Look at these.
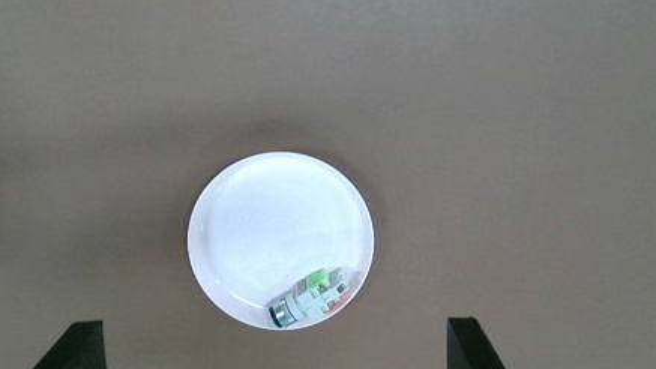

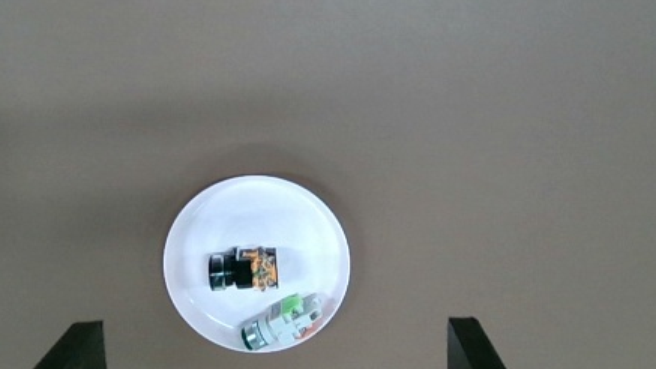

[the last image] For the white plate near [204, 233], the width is 185 mm.
